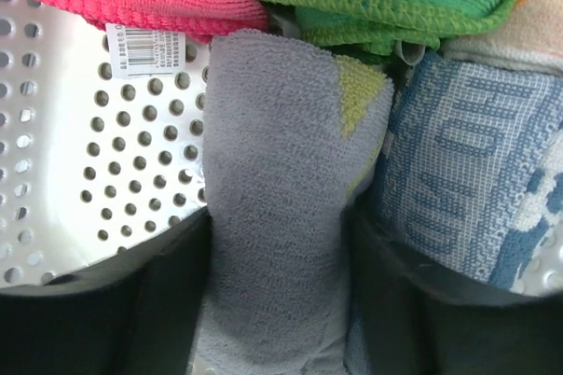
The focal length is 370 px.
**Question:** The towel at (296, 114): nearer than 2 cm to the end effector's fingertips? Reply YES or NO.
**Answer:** NO

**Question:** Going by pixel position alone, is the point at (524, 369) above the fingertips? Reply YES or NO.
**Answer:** NO

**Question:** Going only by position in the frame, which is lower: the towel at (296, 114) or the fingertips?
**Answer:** the fingertips

